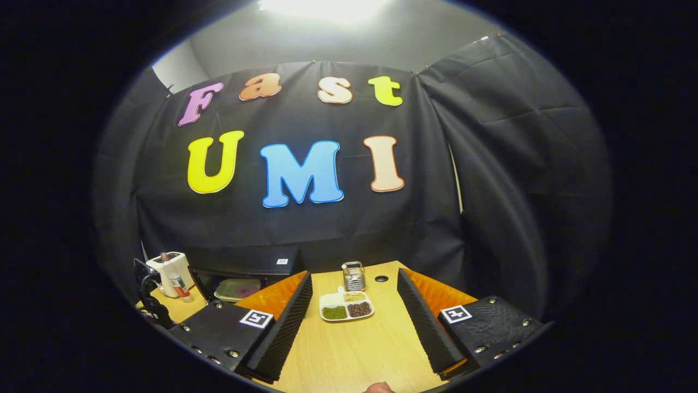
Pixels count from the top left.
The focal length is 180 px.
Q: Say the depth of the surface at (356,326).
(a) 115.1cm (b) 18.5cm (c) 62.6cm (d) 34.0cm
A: d
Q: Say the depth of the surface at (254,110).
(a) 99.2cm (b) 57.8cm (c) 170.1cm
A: b
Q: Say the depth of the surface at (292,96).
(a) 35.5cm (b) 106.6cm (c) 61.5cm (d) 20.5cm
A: c
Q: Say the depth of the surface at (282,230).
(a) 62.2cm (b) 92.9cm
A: a
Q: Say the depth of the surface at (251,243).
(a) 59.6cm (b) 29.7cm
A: a
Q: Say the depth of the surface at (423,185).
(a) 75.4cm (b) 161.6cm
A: a
